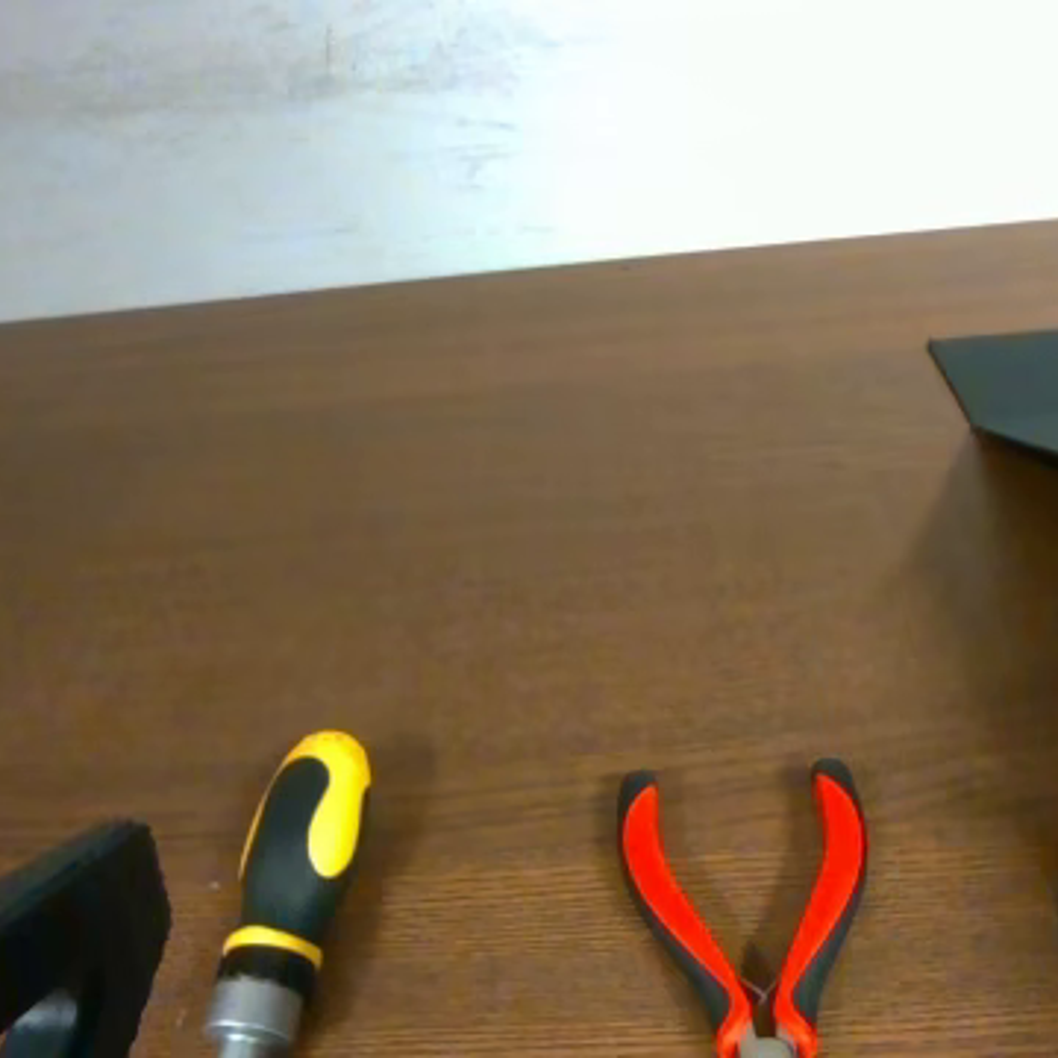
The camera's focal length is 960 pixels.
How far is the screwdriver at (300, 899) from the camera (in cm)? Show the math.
Actual size ~ 2.4 cm
Opposite edges: (243, 885), (334, 908)
Size in the image = sqrt((334 - 243)**2 + (908 - 885)**2) = 94 px
Depth = focal length * actual size / size in the image = 960 * 2.4 / 94 = 24.5 cm
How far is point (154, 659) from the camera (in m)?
0.35
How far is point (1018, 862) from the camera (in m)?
0.26
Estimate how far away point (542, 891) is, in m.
0.27
